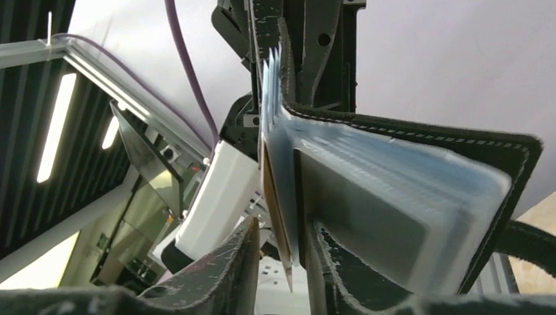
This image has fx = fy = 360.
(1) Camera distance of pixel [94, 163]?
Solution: approximately 401 cm
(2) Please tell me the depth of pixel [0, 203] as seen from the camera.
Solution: approximately 304 cm
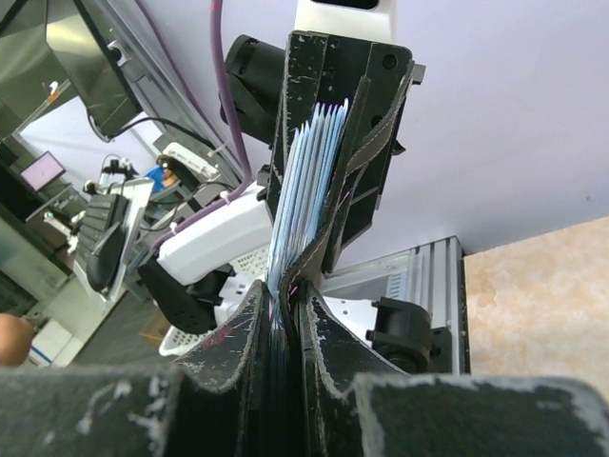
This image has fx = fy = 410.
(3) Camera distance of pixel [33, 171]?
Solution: approximately 327 cm
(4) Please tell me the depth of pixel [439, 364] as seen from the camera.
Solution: approximately 57 cm
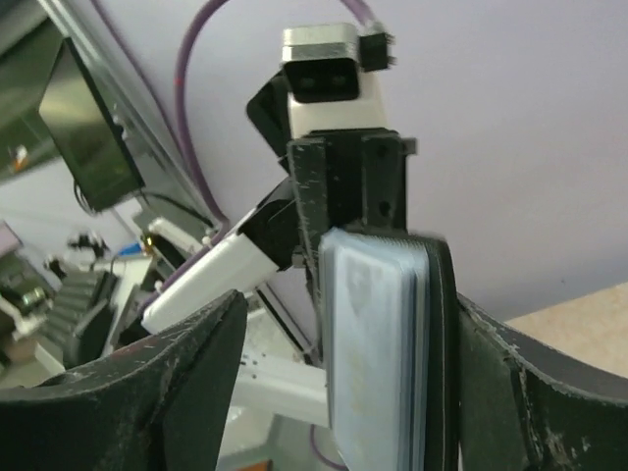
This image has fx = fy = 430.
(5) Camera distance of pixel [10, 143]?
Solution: approximately 359 cm
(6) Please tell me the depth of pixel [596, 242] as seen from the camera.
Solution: approximately 65 cm
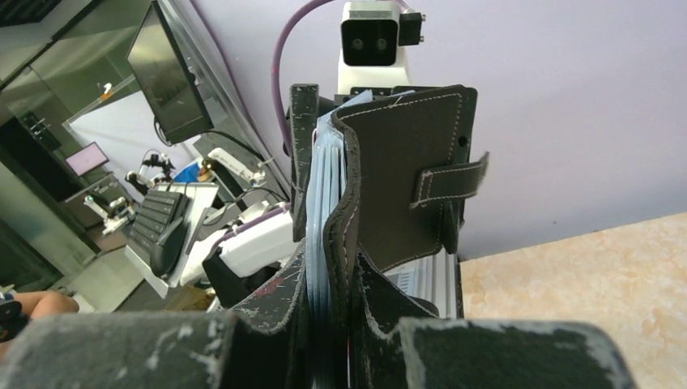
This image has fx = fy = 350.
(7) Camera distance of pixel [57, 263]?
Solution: approximately 435 cm
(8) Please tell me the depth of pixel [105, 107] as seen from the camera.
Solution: approximately 326 cm
